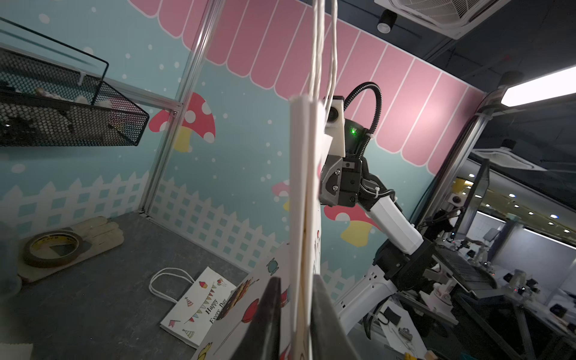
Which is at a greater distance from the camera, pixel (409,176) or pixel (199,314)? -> I think pixel (409,176).
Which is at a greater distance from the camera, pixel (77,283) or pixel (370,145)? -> I think pixel (370,145).
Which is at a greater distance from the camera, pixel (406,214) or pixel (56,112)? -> I think pixel (406,214).
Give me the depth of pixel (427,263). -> Estimated at 46.4 cm.
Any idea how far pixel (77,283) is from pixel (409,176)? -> Close to 101.0 cm.
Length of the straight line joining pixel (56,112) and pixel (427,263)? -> ~75.8 cm
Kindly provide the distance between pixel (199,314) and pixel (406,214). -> I'd say 74.4 cm.
